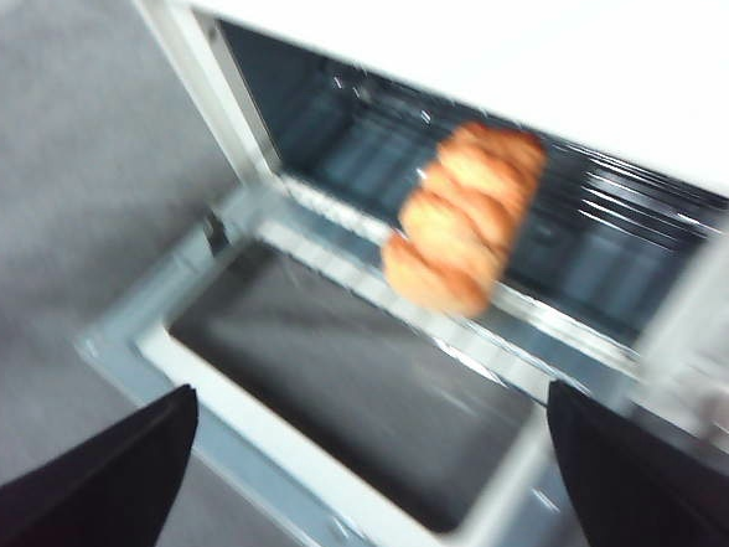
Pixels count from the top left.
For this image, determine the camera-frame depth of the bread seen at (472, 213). 27.1 centimeters
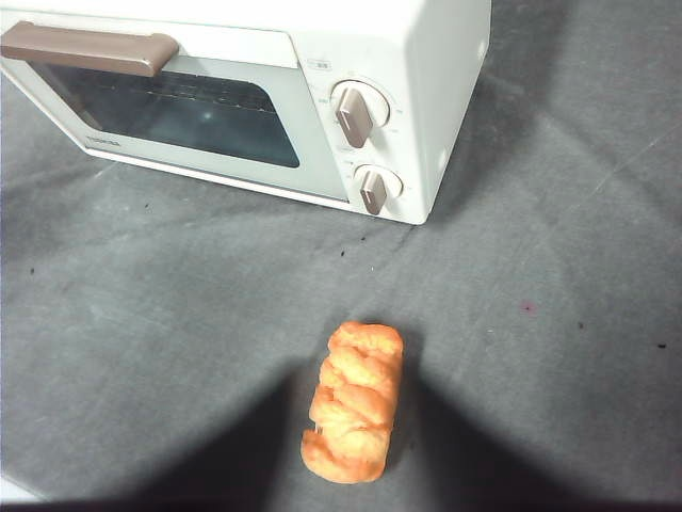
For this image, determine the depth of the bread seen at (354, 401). 31.9 centimeters
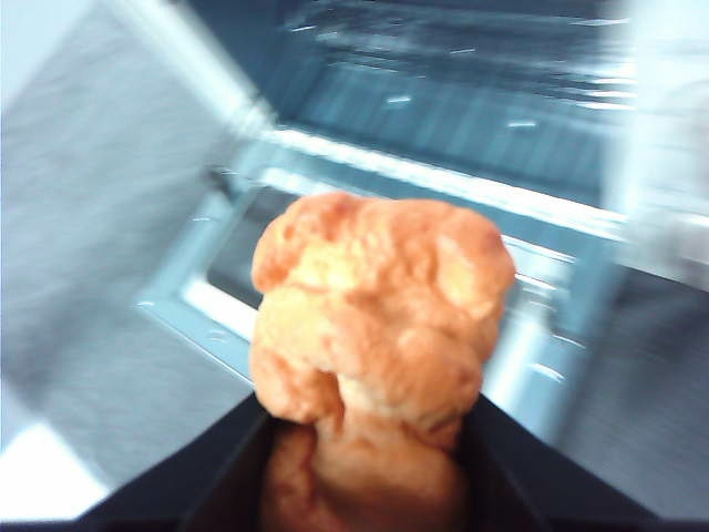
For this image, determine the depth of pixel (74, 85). 66.1 centimeters
